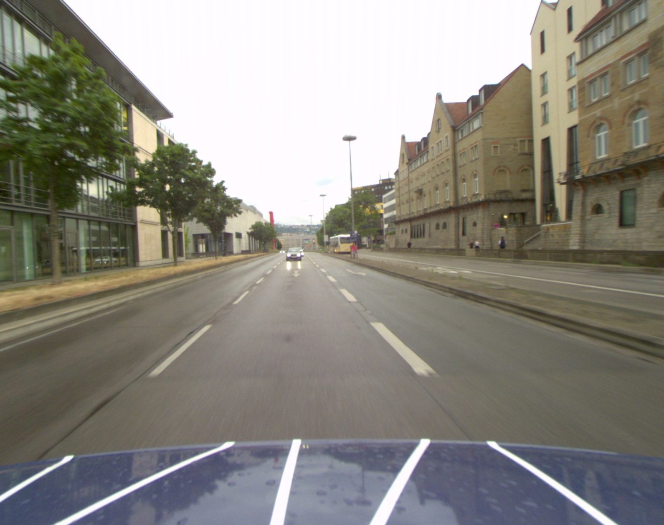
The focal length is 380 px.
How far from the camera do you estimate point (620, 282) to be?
15801 millimetres

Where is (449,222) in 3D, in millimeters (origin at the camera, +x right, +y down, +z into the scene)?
(15275, -5485, 52406)

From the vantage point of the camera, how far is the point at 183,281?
640 inches

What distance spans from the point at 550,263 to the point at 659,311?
18.4m

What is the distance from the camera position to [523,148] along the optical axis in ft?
144

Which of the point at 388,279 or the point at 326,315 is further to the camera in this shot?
the point at 388,279

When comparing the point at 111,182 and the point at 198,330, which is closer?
the point at 198,330

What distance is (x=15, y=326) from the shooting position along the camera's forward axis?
697cm

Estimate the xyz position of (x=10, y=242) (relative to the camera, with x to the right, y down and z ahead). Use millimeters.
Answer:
(-16872, -1045, 18332)

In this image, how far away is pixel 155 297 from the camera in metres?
12.9

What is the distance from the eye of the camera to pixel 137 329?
7.81 meters

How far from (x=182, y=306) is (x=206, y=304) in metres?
0.72

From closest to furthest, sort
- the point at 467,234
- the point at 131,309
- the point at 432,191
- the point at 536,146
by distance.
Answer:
the point at 131,309 → the point at 536,146 → the point at 467,234 → the point at 432,191

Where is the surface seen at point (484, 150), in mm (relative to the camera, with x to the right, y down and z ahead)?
(16539, -12484, 43606)

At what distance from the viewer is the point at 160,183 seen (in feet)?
85.3

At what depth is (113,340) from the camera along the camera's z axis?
6867 millimetres

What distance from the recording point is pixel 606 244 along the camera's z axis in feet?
89.4

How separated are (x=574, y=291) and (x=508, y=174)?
113ft

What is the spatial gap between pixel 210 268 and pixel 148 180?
8780 millimetres

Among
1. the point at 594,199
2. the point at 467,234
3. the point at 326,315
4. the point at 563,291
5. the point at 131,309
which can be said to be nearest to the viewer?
the point at 326,315

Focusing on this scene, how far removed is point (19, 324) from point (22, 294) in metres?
5.98

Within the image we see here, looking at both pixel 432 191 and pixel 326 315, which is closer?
pixel 326 315

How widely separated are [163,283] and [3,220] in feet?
41.7
